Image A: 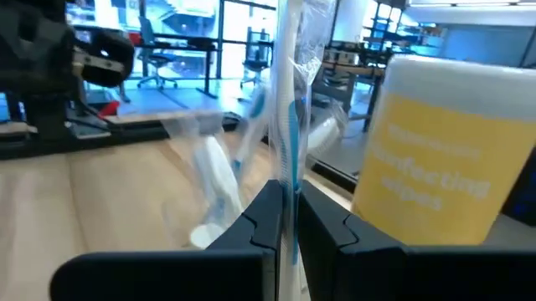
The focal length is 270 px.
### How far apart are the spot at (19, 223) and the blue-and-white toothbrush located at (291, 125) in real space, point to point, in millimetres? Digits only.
348

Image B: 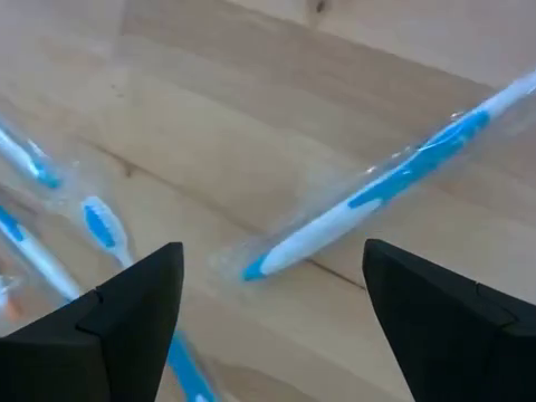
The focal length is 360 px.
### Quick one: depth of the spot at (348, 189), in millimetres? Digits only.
162

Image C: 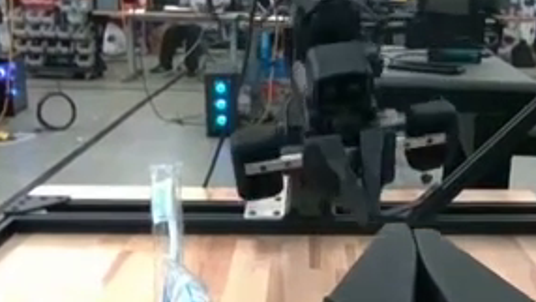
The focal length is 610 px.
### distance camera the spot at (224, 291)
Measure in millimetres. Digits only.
520

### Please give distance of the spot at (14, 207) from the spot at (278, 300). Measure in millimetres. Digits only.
317

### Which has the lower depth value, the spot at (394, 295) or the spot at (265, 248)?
spot at (394, 295)

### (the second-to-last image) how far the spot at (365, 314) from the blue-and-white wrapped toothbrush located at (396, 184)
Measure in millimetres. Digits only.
60

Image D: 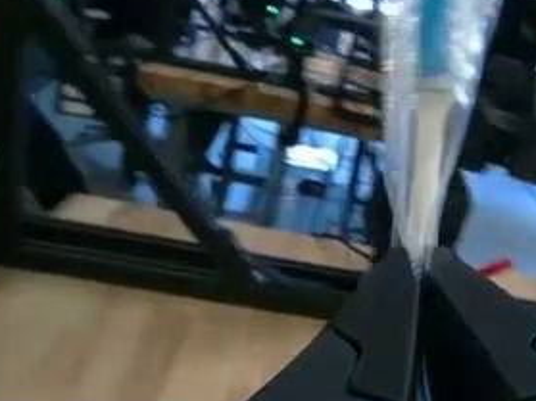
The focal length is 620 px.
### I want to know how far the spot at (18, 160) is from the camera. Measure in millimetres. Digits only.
550

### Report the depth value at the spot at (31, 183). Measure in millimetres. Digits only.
578

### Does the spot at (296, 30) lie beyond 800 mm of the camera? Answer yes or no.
yes

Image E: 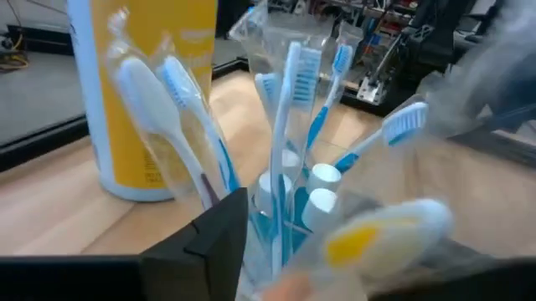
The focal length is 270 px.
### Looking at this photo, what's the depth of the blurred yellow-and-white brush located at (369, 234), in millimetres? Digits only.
81

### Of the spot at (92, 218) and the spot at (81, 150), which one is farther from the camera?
spot at (81, 150)

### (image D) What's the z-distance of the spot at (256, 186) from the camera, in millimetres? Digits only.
2621

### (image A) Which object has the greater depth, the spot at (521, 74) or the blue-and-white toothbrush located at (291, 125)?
spot at (521, 74)

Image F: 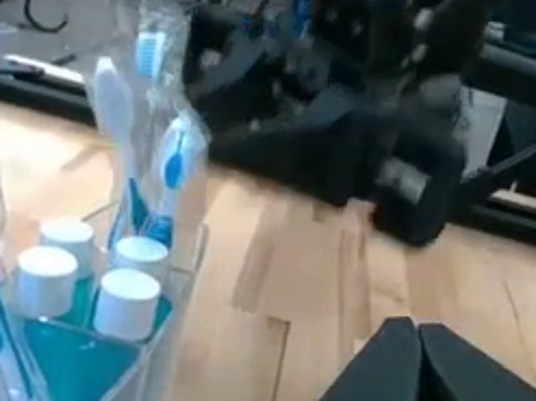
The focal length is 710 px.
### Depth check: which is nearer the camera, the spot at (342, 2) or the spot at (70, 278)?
spot at (70, 278)

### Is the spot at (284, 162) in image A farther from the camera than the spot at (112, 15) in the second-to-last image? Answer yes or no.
no

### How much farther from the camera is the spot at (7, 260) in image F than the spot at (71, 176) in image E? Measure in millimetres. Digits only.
186

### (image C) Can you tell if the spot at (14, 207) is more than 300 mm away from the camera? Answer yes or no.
yes

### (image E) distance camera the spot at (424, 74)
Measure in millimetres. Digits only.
508

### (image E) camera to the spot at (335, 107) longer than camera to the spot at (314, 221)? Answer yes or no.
yes

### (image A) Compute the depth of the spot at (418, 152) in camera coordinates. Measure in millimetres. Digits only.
182

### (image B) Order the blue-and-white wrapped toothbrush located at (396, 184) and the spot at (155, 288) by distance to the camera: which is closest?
spot at (155, 288)

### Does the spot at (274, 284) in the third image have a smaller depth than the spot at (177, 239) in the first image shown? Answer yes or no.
no

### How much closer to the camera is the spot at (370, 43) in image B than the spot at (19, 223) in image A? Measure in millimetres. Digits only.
140

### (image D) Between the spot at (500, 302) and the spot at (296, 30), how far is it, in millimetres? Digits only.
1636

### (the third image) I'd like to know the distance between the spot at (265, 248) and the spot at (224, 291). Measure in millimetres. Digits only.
78

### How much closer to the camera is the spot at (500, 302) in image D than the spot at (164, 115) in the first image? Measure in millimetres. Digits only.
571

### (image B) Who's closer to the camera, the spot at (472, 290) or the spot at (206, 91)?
spot at (472, 290)

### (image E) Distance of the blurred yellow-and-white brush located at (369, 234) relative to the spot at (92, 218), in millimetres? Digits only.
249

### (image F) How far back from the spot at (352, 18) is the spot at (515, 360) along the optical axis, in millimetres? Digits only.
139

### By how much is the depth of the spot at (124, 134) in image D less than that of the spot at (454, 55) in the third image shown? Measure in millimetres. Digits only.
431

